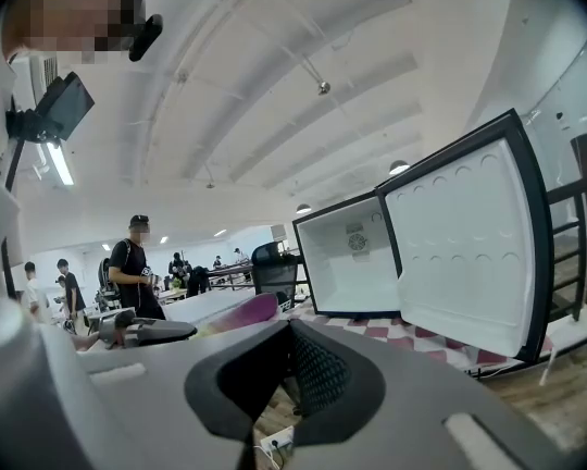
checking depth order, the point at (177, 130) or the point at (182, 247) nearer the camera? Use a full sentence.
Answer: Of the point at (177, 130) and the point at (182, 247), nearest the camera position is the point at (177, 130).
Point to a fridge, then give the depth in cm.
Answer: (351, 257), 83 centimeters
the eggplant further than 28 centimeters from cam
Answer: nope
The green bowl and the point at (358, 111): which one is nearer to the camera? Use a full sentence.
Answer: I don't see the green bowl anywhere in the frame.
